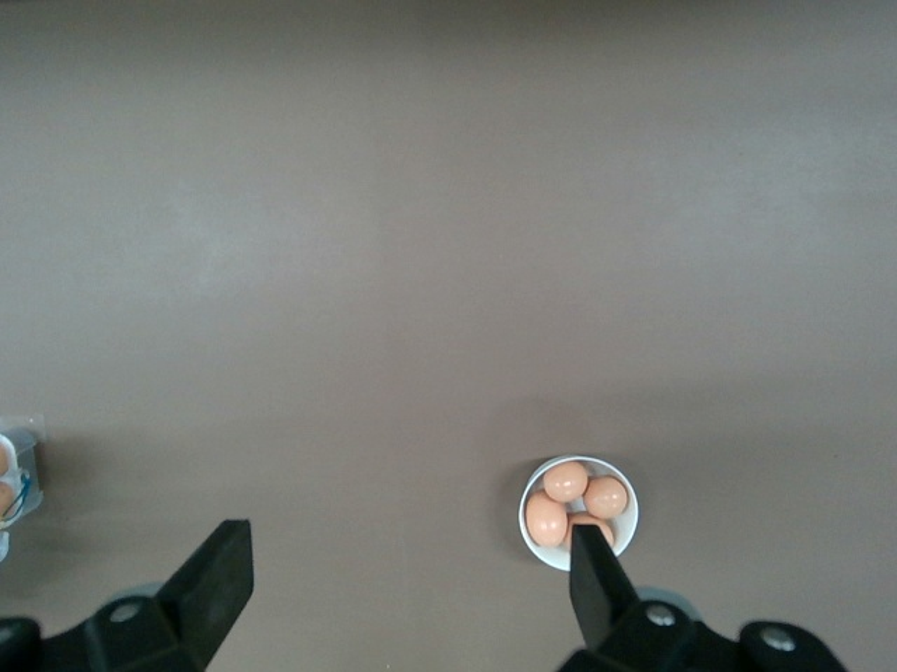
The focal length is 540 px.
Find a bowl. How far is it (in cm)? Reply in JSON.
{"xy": [624, 524], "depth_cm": 54.8}
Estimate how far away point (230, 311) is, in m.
0.566
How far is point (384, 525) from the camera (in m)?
0.588
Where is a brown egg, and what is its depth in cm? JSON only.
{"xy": [547, 517], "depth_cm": 53.9}
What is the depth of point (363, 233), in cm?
55.6
